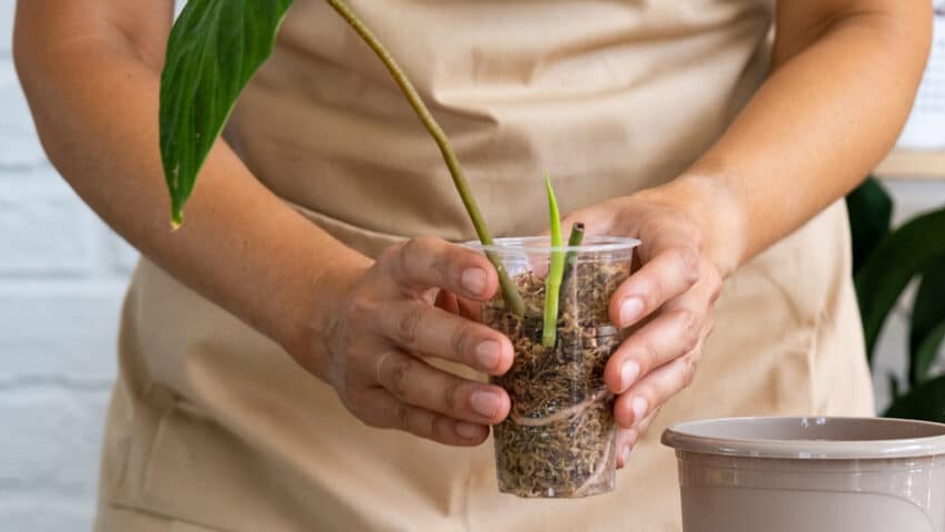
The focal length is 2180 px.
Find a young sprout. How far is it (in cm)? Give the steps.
Position in the image: (553, 269)
Edge pixels: (548, 174), (551, 347)
Span in pixels = sqrt((551 - 548)^2 + (347 - 174)^2) = 173 px
Physical span: about 8.1 cm
Distance from the camera = focal length * physical span / span in pixels = 2180 * 8.1 / 173 = 102.1 cm
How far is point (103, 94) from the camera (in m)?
1.285
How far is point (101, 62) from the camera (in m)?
1.308
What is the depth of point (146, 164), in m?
1.260
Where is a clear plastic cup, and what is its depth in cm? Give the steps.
Position in the image: (560, 371)
Edge pixels: (552, 495), (564, 247)
Span in pixels = sqrt((564 - 552)^2 + (495 - 247)^2) = 248 px
Physical span: about 11.9 cm
Distance from the camera = focal length * physical span / span in pixels = 2180 * 11.9 / 248 = 104.6 cm
